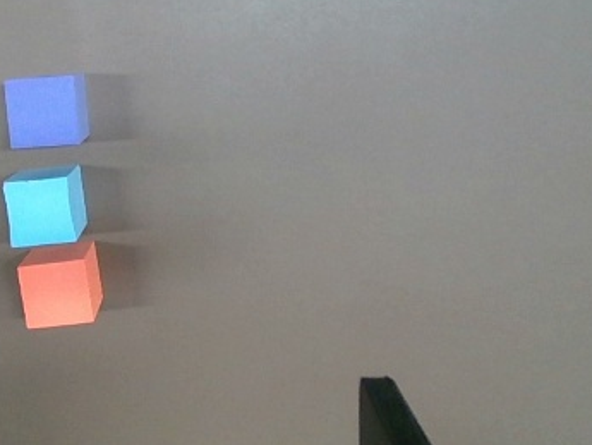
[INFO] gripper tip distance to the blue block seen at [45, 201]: 44.5 centimeters
